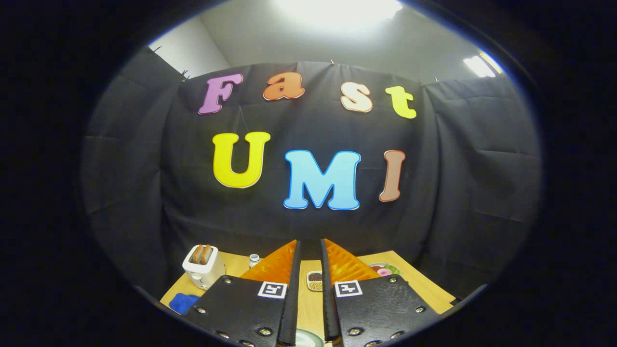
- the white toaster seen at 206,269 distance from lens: 31.8 cm
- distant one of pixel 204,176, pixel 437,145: pixel 437,145
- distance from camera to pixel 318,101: 68.9 cm
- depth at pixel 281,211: 66.8 cm
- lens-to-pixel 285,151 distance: 67.1 cm
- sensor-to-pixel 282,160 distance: 67.0 cm
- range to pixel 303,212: 68.0 cm
